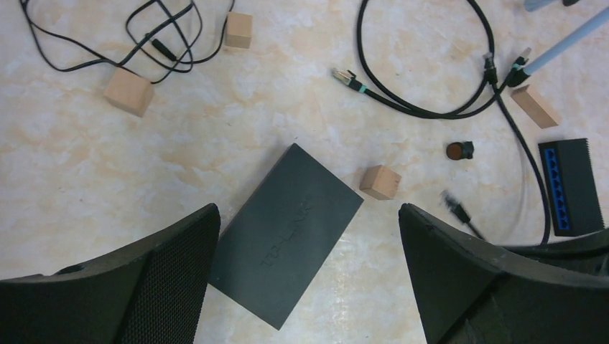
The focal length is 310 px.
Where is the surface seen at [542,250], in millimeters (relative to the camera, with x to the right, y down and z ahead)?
(220, 74, 290)

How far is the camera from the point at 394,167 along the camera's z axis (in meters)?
0.39

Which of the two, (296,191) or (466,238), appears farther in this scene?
(296,191)

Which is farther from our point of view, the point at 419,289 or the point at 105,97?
the point at 105,97

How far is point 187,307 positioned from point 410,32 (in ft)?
1.40

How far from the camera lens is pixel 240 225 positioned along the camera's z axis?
11.71 inches

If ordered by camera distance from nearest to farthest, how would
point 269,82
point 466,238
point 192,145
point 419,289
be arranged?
point 466,238 → point 419,289 → point 192,145 → point 269,82

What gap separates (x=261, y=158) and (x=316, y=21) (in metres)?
0.18

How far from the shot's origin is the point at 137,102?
0.28 m

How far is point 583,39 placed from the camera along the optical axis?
52.8 centimetres

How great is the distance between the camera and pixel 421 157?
1.310 feet

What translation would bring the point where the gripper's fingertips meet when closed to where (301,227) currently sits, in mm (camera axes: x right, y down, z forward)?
(-8, 37, 166)

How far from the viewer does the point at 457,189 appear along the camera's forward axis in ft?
1.35

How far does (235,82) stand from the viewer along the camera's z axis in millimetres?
337

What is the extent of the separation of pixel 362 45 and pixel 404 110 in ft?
0.32

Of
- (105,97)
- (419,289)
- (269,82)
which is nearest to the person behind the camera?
(419,289)

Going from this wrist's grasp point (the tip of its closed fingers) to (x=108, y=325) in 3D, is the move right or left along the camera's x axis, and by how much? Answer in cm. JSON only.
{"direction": "left", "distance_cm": 4.4}

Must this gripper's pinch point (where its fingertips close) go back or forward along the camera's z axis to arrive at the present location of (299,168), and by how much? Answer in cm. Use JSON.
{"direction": "forward", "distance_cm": 17.2}

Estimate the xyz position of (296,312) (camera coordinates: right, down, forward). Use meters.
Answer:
(-0.013, 0.149, 0.329)

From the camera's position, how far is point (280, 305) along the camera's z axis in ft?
0.98

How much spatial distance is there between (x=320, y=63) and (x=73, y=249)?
1.034 ft

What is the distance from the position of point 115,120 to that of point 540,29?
2.050 ft

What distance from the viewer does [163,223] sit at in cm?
30.0

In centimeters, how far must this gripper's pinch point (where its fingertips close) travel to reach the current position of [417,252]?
5.2

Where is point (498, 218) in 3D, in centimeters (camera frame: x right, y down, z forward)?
(26.2, 6.4, 42.7)

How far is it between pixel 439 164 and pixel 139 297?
39.3 centimetres

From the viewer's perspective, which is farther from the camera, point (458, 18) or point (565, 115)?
point (565, 115)
